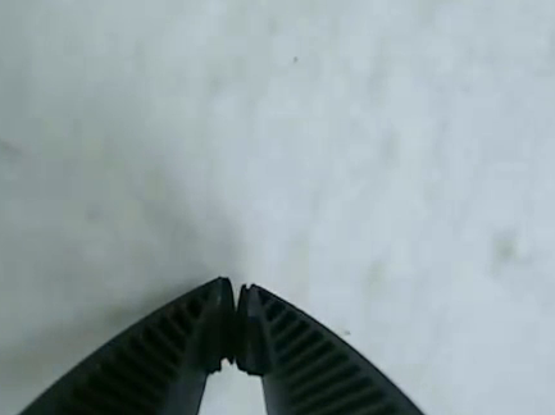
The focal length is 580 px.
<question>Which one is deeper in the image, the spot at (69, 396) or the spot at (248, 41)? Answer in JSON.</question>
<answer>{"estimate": "spot at (248, 41)"}</answer>
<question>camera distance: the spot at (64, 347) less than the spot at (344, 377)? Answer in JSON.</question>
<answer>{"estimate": false}</answer>
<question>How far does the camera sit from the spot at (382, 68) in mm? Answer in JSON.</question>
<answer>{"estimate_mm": 134}</answer>
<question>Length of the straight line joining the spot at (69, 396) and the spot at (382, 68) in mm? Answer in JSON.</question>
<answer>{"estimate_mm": 95}</answer>
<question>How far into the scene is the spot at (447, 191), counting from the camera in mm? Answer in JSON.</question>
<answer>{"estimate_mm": 142}</answer>
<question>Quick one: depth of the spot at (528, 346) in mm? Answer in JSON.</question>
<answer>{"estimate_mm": 153}</answer>
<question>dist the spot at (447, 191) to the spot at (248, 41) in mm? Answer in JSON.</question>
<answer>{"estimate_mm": 60}</answer>
